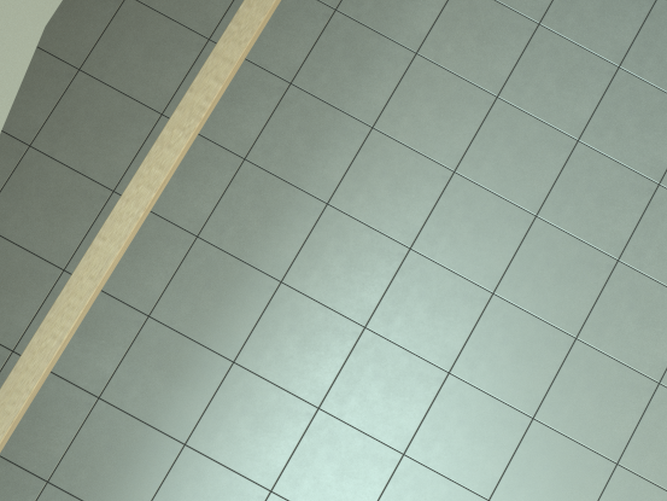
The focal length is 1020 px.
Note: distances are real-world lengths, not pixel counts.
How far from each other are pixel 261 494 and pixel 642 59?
6.79 ft

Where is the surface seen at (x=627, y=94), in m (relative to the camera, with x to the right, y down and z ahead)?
(1.05, -0.53, 3.93)

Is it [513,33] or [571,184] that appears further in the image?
[513,33]

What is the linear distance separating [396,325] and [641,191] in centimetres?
100

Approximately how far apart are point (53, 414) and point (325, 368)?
0.90 metres

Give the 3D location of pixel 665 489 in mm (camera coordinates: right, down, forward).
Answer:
(1107, 759, 3312)

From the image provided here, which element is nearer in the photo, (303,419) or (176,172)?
(303,419)

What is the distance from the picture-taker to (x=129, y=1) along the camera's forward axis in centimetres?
407

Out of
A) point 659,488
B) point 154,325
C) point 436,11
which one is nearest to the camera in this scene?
point 659,488

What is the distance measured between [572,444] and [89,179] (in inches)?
73.3

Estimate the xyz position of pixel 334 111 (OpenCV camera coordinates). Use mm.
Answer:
(11, -450, 3900)

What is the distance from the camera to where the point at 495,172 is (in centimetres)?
380

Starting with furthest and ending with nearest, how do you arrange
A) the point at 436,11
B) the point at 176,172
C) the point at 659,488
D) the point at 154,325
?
1. the point at 436,11
2. the point at 176,172
3. the point at 154,325
4. the point at 659,488

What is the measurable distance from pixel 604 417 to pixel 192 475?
4.58 ft

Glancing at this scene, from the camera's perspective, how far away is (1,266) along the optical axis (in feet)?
12.0

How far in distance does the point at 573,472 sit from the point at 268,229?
132cm

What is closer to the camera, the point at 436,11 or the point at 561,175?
the point at 561,175

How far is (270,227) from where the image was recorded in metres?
3.72

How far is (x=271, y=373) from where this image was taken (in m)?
3.50

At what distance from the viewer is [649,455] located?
3363 millimetres

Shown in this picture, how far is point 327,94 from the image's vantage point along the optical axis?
155 inches

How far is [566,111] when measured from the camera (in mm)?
3898

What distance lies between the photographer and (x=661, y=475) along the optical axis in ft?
10.9
